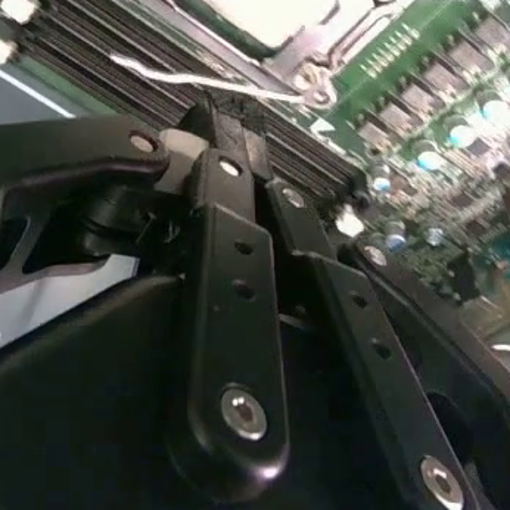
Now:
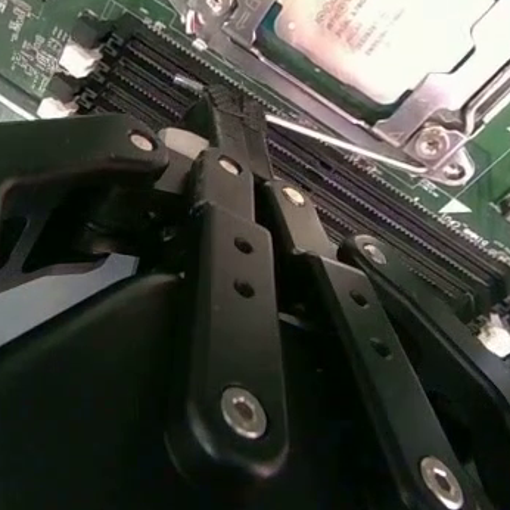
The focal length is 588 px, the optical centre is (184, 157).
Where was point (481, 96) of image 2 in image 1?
[343, 43]
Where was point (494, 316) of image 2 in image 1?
[347, 206]
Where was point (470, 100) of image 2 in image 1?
[336, 46]
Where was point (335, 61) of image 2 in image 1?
[234, 12]
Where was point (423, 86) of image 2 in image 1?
[301, 34]
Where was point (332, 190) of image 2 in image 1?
hidden
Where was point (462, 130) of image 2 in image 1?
[328, 67]
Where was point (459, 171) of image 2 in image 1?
[325, 98]
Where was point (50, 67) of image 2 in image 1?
out of view
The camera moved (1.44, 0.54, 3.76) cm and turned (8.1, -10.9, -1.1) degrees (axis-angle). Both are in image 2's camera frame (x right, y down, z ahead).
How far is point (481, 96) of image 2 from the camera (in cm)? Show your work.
In image 1: (343, 43)
Lens distortion: small
Corrected for the turn = (343, 43) rotated by (-8.1, 10.9, 1.1) degrees = (469, 127)
Shift in y = 127 - 96 = 31 px
Pixels from centre = 127 - 157 = -30 px
Depth = (focal length · move down - pixels from centre · move ahead) / shift = (588 · 0.54 - (-30) · 3.76) / 31 = (317.52 - (-112.8)) / 31 = 430.32 / 31 = 13.9 cm
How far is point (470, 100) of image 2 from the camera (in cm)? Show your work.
In image 1: (336, 46)
Lens distortion: small
Corrected for the turn = (336, 46) rotated by (-8.1, 10.9, 1.1) degrees = (461, 130)
Shift in y = 130 - 100 = 30 px
Pixels from centre = 130 - 157 = -27 px
Depth = (focal length · move down - pixels from centre · move ahead) / shift = (588 · 0.54 - (-27) · 3.76) / 30 = (317.52 - (-101.52)) / 30 = 419.04 / 30 = 14.0 cm
